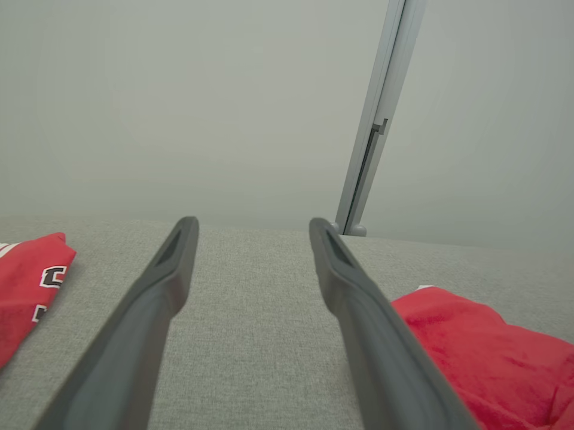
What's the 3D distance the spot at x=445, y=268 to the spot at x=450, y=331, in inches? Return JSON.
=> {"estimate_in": 6.5}
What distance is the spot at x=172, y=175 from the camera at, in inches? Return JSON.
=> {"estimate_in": 25.4}
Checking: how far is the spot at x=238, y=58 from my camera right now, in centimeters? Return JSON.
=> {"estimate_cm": 55.3}
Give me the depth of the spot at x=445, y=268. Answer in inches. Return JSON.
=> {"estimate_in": 15.2}
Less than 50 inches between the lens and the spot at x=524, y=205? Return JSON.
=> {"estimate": true}
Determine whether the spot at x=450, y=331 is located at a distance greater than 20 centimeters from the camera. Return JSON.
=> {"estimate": true}
